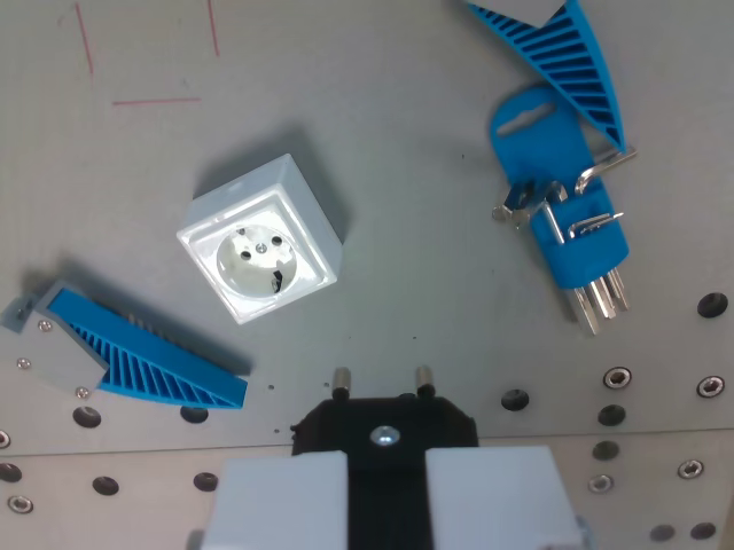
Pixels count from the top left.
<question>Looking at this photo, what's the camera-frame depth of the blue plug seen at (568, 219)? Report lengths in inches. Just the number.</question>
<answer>14.8</answer>
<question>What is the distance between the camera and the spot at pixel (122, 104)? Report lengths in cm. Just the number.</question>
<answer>36.6</answer>
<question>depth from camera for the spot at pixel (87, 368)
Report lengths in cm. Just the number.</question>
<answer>39.6</answer>
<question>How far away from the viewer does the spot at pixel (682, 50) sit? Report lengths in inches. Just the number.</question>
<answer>13.9</answer>
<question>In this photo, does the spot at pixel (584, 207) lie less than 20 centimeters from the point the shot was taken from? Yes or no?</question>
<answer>No</answer>
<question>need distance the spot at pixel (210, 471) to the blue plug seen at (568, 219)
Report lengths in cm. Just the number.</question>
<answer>29.5</answer>
